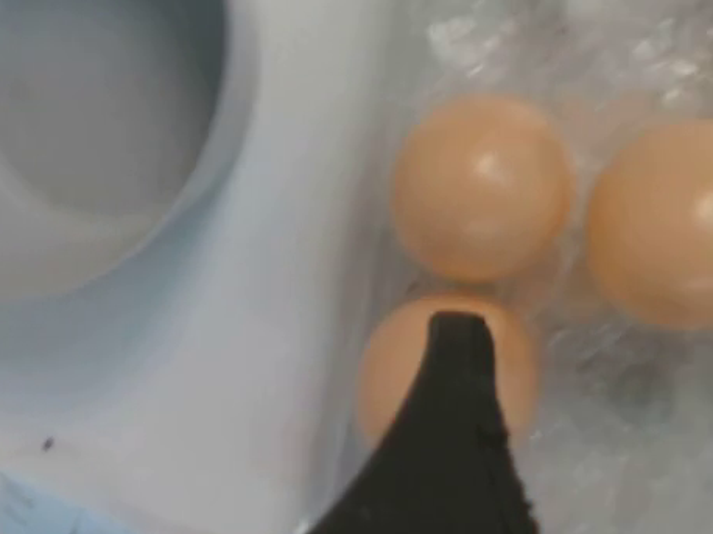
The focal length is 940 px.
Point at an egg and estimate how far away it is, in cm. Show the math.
Position in the image: (691, 217)
Opposite edges: (690, 122), (690, 329)
Apparent size = 329 - 122 = 207 px
Physical size ≈ 4.9 cm
Distance = focal length · physical size / apparent size = 940 · 4.9 / 207 = 22.3 cm
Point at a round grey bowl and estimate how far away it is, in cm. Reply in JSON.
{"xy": [78, 50], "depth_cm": 30.0}
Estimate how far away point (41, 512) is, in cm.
30.3
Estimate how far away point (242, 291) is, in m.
0.286
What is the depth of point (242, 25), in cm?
27.1
